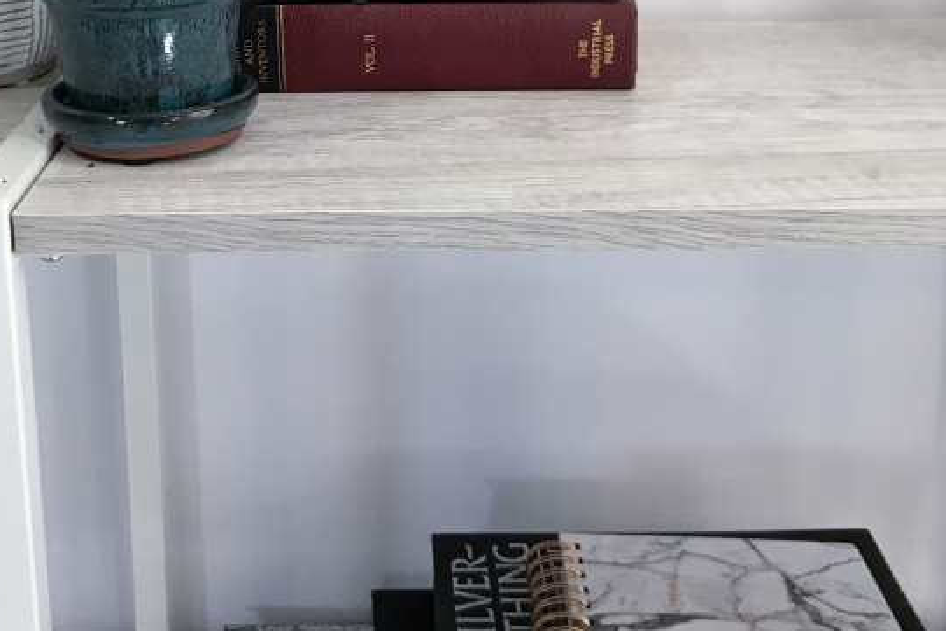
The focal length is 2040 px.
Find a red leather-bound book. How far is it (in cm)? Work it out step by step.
Location: (444, 46)
Edges: (242, 46), (636, 42)
Size in pixels = sqrt((636 - 242)^2 + (46 - 42)^2) = 394 px
True size: about 15.8 cm
Depth = focal length * true size / size in pixels = 2040 * 15.8 / 394 = 81.8 cm
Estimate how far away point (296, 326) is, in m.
1.02
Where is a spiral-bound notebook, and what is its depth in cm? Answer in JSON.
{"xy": [719, 624], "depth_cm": 87.3}
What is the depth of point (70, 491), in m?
1.05
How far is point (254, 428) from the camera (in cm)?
103.6
